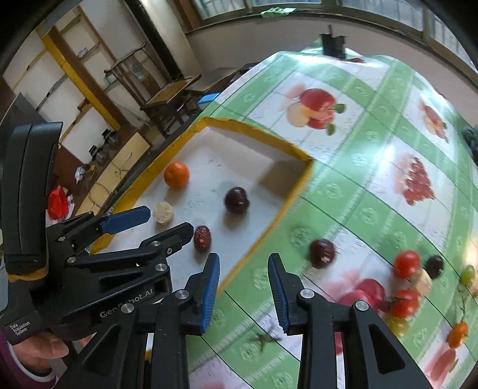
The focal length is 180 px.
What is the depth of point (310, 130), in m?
0.232
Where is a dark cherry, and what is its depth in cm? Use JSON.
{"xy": [236, 201], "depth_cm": 19.9}
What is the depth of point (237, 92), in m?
0.280
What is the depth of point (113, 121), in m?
1.358
